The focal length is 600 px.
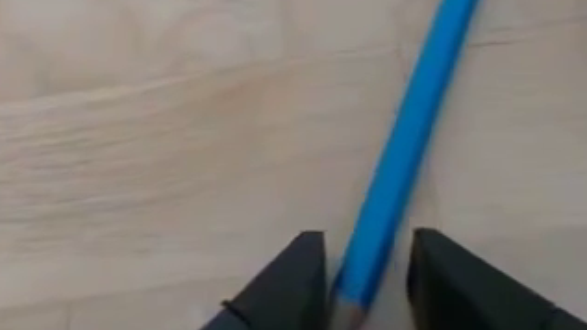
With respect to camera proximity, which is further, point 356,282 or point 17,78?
point 17,78

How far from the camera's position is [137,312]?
0.339 ft

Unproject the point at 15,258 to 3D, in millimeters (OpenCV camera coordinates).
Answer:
(-51, 17, 110)

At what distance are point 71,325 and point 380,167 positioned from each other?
0.197ft

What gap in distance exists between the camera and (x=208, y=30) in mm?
124

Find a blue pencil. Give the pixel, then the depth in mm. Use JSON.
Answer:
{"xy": [436, 58], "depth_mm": 113}

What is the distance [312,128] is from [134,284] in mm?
42

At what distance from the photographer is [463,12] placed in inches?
4.60

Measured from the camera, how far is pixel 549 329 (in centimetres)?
6.7

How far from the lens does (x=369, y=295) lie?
0.097 meters

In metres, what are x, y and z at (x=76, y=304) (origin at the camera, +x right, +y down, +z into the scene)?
(-0.038, 0.024, 0.105)

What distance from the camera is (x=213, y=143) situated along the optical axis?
0.112 m

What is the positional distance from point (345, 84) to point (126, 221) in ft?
0.158

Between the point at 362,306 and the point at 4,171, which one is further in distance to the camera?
the point at 4,171

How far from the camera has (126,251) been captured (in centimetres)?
10.8

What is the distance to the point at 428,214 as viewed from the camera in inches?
4.05

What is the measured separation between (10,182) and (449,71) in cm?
8.7
